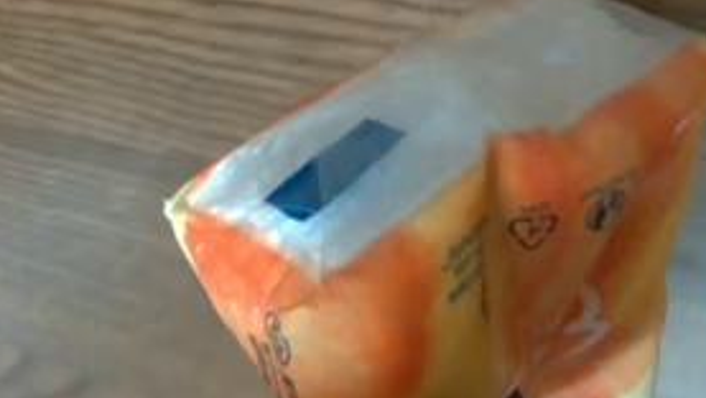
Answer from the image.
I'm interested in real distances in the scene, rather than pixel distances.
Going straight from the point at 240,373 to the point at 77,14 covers 11.3 centimetres.
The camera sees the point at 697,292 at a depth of 16.5 centimetres.
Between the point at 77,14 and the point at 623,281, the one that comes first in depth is the point at 623,281.
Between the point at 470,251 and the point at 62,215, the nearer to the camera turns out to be the point at 470,251.
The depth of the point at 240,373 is 25.0 centimetres.
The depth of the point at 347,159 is 7.6 centimetres.
